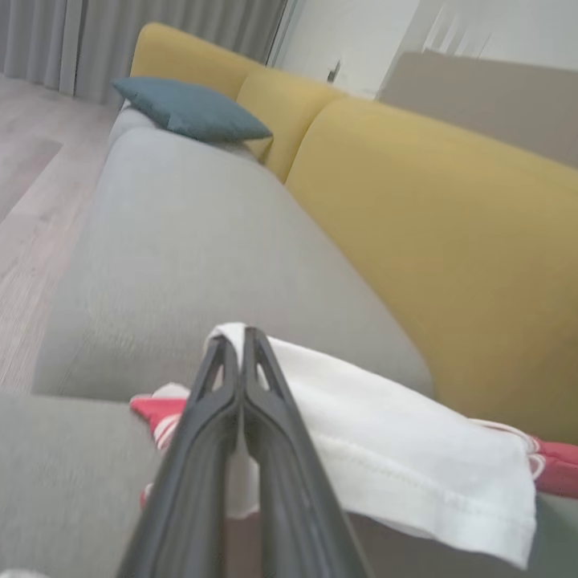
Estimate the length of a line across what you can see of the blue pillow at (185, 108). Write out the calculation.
True size ≈ 63.6 cm
Edges: (115, 87), (271, 134)
Size in the image = √((271 − 115)² + (134 − 87)²) = 163 px
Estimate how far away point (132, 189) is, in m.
0.761
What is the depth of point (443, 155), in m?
0.775
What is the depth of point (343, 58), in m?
1.918
